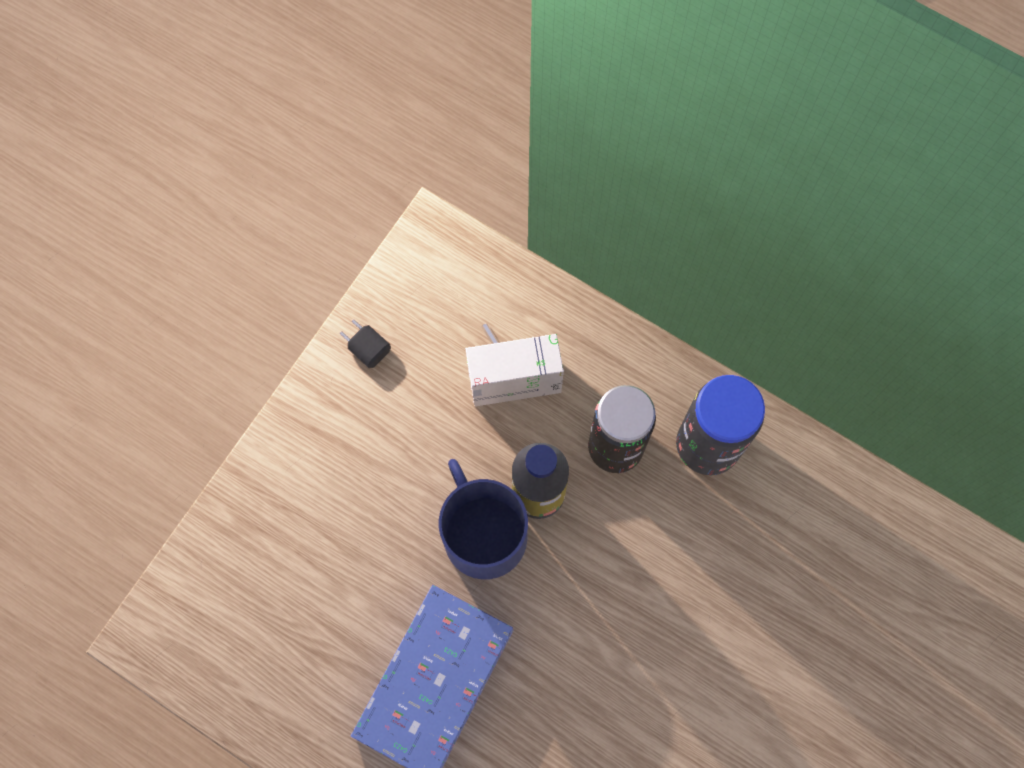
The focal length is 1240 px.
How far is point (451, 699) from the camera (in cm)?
123.7
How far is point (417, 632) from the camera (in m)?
1.256
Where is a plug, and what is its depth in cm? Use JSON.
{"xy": [367, 345], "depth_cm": 135.9}
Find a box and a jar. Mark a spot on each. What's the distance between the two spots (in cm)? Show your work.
Box: at (515, 370), depth ~ 129.0 cm
Jar: at (720, 424), depth ~ 119.8 cm
Difference in the image plane ~ 20.4 cm
Depth difference = 129.0 - 119.8 = 9.2 cm
Straight-line distance = sqrt(difference in the image plane**2 + depth difference**2) = sqrt(20.4**2 + 9.2**2) = 22.4 cm
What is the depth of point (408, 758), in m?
1.221
